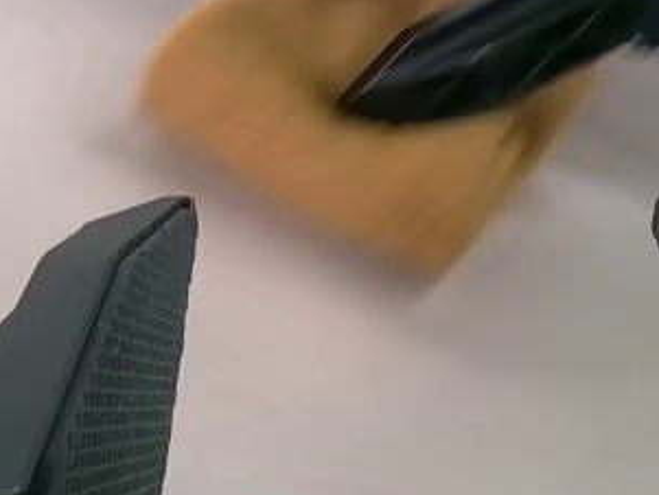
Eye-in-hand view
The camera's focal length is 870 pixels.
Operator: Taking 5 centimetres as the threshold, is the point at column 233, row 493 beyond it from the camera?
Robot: yes
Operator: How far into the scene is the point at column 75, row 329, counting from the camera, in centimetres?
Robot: 7.1
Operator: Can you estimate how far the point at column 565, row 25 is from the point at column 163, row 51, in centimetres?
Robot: 8.9
